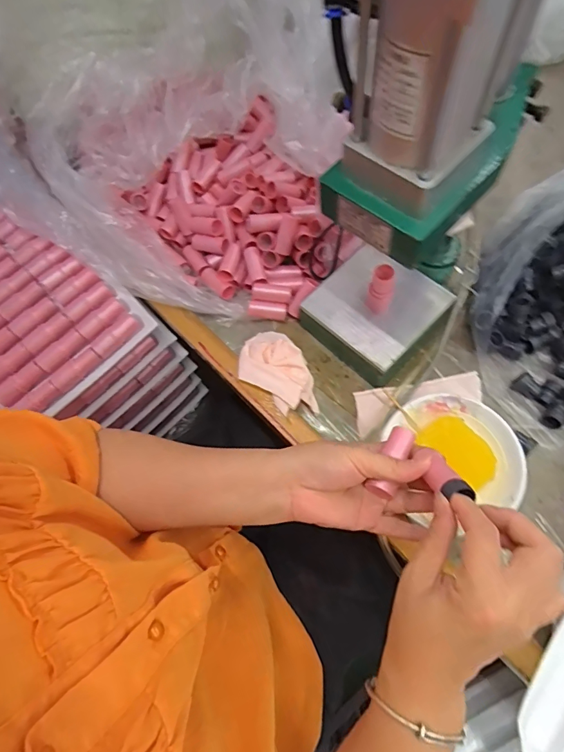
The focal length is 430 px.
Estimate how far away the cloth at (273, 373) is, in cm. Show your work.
Edge pixels: (242, 347), (319, 410)
Physical size ≈ 11.2 cm
Apparent size = sqrt((319 - 242)^2 + (410 - 347)^2) = 99 px
Depth = focal length * physical size / apparent size = 430 * 11.2 / 99 = 48.6 cm
